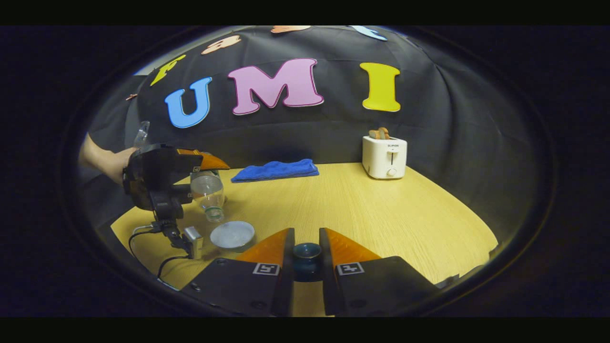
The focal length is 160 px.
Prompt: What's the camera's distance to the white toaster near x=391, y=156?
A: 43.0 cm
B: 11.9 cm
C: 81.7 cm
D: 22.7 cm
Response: A

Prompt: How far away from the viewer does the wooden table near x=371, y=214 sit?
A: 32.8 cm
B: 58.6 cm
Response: A

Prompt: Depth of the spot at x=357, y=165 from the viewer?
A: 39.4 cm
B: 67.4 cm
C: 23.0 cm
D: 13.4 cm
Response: B

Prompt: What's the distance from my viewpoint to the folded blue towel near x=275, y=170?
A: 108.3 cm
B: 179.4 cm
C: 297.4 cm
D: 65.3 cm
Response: D

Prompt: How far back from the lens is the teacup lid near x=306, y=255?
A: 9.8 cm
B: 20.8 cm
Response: A

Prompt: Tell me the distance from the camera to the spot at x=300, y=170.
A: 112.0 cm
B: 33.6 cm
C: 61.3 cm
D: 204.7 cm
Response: C

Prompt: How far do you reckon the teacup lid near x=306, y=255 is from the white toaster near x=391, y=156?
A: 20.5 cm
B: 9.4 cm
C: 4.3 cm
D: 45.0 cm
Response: D

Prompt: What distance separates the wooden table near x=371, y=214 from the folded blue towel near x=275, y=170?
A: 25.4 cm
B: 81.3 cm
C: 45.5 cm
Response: C

